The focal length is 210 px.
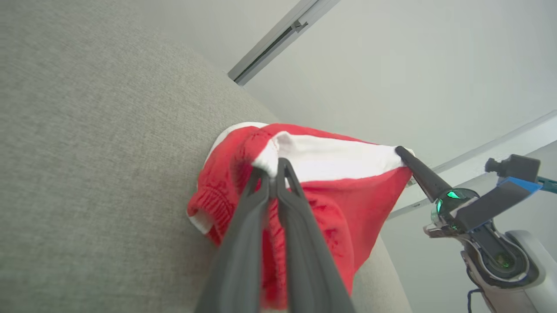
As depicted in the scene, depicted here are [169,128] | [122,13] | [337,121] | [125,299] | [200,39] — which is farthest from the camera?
[337,121]

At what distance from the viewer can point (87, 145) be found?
0.120 metres

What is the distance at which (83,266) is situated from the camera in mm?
95

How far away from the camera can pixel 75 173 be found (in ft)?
0.358

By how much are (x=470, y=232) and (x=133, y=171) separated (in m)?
0.310

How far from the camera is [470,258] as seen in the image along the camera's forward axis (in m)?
0.218

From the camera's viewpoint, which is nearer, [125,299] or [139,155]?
[125,299]

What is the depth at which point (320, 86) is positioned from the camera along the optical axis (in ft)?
2.332

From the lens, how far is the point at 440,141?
1006 millimetres

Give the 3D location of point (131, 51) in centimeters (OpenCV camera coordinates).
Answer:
(-13.3, -8.9, 18.9)

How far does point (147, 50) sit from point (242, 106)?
13.0 centimetres

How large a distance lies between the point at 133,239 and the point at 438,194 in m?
0.296

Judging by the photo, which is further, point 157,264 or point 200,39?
point 200,39

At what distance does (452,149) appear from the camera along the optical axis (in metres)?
1.069

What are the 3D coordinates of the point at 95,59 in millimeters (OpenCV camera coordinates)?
(-137, -68, 154)

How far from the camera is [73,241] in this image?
0.315 feet

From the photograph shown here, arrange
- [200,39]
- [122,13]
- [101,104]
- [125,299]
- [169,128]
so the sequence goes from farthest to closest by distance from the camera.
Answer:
[200,39] → [122,13] → [169,128] → [101,104] → [125,299]

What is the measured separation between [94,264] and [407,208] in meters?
1.398

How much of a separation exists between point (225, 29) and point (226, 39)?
0.084 ft

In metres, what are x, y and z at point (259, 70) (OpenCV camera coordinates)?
(-0.056, -0.240, 0.644)

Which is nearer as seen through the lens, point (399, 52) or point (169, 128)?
point (169, 128)

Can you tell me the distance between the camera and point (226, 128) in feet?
0.771

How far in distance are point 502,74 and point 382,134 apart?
470 mm
